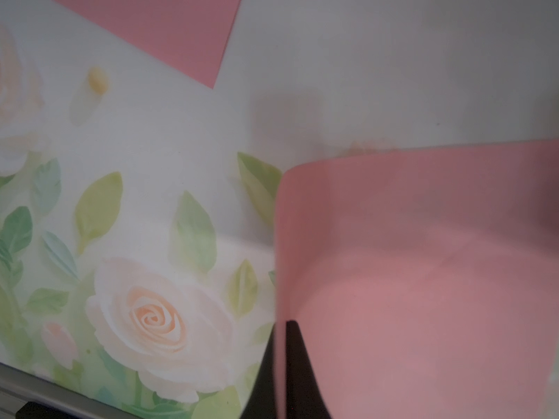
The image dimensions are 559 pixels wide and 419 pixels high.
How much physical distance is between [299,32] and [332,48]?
0.015 meters

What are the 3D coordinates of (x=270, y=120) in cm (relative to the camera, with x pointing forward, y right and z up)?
(10.9, -0.4, 3.9)

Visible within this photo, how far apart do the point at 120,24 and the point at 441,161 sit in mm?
161

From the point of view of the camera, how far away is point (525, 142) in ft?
0.294

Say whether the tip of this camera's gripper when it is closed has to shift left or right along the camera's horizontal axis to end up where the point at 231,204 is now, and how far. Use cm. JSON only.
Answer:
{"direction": "left", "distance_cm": 3.0}

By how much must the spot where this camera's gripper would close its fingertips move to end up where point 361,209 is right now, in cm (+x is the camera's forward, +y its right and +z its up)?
(1.2, 3.4, 4.8)

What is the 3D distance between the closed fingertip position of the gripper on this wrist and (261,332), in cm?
5.6

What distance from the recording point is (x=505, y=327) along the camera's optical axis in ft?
0.367

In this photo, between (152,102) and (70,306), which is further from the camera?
(70,306)

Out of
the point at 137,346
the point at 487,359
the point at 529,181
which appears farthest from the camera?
the point at 137,346

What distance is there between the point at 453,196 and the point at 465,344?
0.248ft

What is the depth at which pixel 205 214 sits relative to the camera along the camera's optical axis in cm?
13.2

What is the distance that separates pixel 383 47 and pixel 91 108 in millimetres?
149

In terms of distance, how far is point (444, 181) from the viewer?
0.323ft

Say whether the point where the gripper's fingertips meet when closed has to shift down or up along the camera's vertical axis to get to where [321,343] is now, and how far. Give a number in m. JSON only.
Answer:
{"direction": "down", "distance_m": 0.023}

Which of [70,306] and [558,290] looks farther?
[70,306]

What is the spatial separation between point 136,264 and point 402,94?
0.171 metres

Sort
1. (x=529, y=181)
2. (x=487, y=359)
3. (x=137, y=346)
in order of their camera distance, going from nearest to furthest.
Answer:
1. (x=529, y=181)
2. (x=487, y=359)
3. (x=137, y=346)

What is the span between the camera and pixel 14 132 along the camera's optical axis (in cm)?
14.9

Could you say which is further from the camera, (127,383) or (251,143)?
(127,383)

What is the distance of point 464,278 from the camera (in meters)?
0.108

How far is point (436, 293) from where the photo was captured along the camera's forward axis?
11.3cm

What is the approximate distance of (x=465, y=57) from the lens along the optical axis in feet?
0.278

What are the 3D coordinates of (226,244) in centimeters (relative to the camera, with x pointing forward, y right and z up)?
(13.4, -3.0, -1.8)

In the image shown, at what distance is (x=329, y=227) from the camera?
0.374 ft

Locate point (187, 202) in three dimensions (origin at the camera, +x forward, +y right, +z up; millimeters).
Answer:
(133, -51, 4)

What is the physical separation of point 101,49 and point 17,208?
0.124 meters
